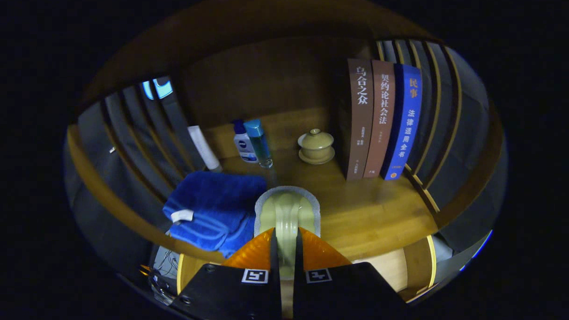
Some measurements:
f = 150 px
which one is more distant the blue towel at (214,207) or pixel (316,141)
Answer:
Pixel (316,141).
which one is more distant pixel (381,192) or the wooden counter at (373,214)
Answer:
Pixel (381,192).
which one is more distant pixel (371,133) or pixel (201,100)
Answer:
Pixel (201,100).
which one is more distant pixel (235,182) or pixel (352,120)
Answer:
Pixel (235,182).
Estimate how far from the lens pixel (304,83) is. In m, please.
Answer:
~0.311 m.
